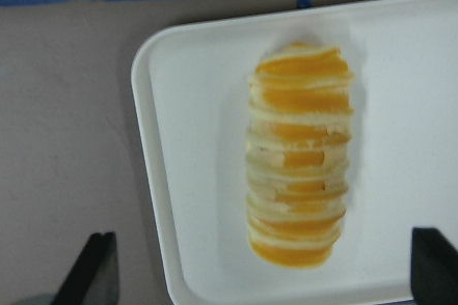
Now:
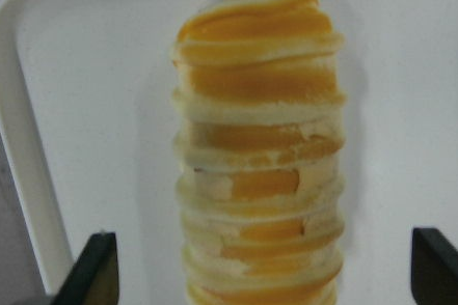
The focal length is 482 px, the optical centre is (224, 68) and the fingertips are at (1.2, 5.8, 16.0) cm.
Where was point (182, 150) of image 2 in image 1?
[253, 137]
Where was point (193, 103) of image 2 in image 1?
[264, 110]
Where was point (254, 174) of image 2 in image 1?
[298, 153]
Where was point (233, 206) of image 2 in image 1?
[283, 171]
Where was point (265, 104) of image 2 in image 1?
[307, 113]
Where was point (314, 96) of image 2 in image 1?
[335, 110]
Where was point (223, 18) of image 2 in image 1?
[285, 62]
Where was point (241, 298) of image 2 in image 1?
[285, 226]
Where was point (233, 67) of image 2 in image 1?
[290, 91]
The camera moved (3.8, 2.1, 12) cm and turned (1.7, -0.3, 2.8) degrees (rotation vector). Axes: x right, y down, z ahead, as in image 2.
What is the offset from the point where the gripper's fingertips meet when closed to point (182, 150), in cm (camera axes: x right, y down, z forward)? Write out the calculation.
Same point in image 1: (253, 137)
Lens distortion: small
With the camera's turn undone = (253, 137) rotated by (-1.7, 0.3, -2.8) degrees = (259, 150)
Parallax in x = 259 - 182 = 77 px
Pixels from centre = 259 - 224 = 35 px
Depth = (focal length · move right - pixels from centre · move ahead) / parallax = (482 · 3.8 - 35 · 12) / 77 = (1831.6 - 420) / 77 = 1411.6 / 77 = 18.3 cm
Right of the camera = (x - centre x) · depth / focal length = (182 - 224) · 18.3 / 482 = -1.6 cm
Down from the camera = (y - centre y) · depth / focal length = (150 - 68) · 18.3 / 482 = 3.1 cm
From the fingertips = (right, down, depth) - fingertips = (-1.6, 3.1, 18.3) - (1.2, 5.8, 16.0) = (-2.8, -2.7, 2.3) cm
Between the fingers? no
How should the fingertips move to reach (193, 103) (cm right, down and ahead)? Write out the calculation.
Same point in image 1: (264, 110)
Lens distortion: small
With the camera's turn undone = (264, 110) rotated by (-1.7, 0.3, -2.8) degrees = (269, 122)
Parallax in x = 269 - 193 = 76 px
Pixels from centre = 269 - 224 = 45 px
Depth = (focal length · move right - pixels from centre · move ahead) / parallax = (482 · 3.8 - 45 · 12) / 76 = (1831.6 - 540) / 76 = 1291.6 / 76 = 17.0 cm
Right of the camera = (x - centre x) · depth / focal length = (193 - 224) · 17.0 / 482 = -1.1 cm
Down from the camera = (y - centre y) · depth / focal length = (103 - 68) · 17.0 / 482 = 1.2 cm
From the fingertips = (right, down, depth) - fingertips = (-1.1, 1.2, 17.0) - (1.2, 5.8, 16.0) = (-2.3, -4.6, 1.0) cm
Between the fingers? no
